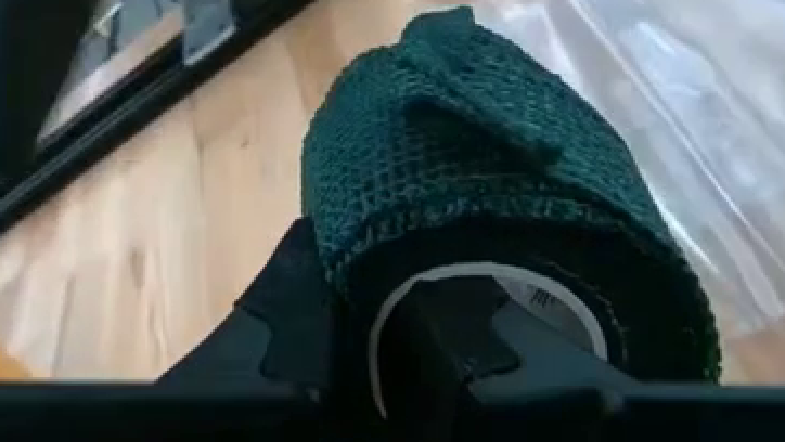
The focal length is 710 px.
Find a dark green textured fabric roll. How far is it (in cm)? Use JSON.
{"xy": [469, 170], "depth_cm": 8.9}
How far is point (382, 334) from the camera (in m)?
0.08
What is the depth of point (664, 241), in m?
0.09
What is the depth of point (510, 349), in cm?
6.3
